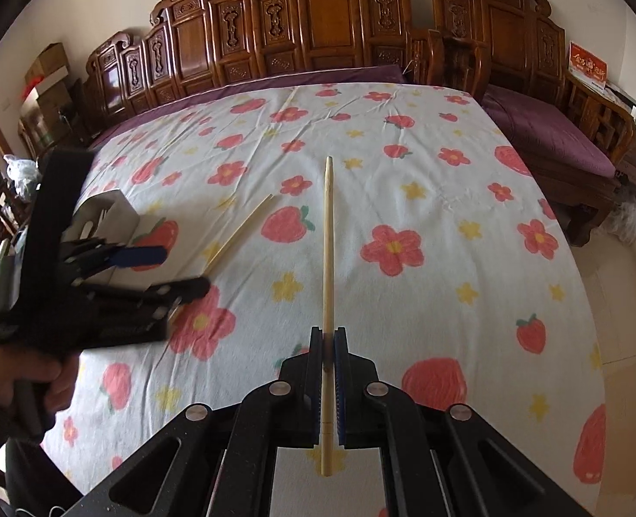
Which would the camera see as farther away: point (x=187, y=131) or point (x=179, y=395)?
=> point (x=187, y=131)
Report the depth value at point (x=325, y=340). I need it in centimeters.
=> 11.7 cm
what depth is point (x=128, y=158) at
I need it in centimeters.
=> 47.3 cm
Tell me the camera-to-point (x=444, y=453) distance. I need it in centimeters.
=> 5.6 cm
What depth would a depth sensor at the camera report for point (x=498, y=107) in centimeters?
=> 56.8 cm
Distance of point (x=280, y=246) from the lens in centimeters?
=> 24.7 cm
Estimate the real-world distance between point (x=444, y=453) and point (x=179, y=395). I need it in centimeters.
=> 19.6 cm
